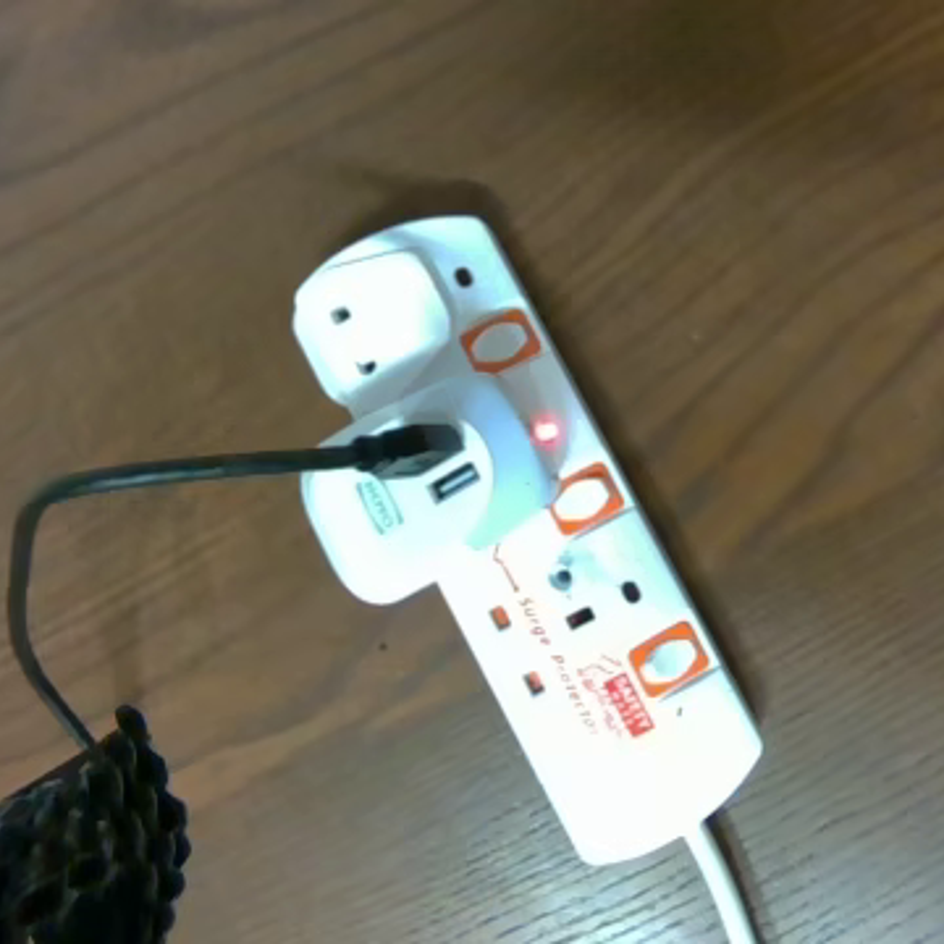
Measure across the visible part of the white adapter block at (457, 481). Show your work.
Real size ≈ 20.6 cm
Endpoints: (335, 257), (657, 846)
Apparent size = √((657 - 335)² + (846 - 257)²) = 671 px
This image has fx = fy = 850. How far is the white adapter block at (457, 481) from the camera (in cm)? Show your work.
Depth = focal length × real size / apparent size = 850 × 20.6 / 671 = 26.1 cm
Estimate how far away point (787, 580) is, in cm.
27.2
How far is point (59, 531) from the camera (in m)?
0.318
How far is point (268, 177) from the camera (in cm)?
30.3
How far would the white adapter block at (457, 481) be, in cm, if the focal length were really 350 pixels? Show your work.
Depth = focal length × real size / apparent size = 350 × 20.6 / 671 = 10.7 cm
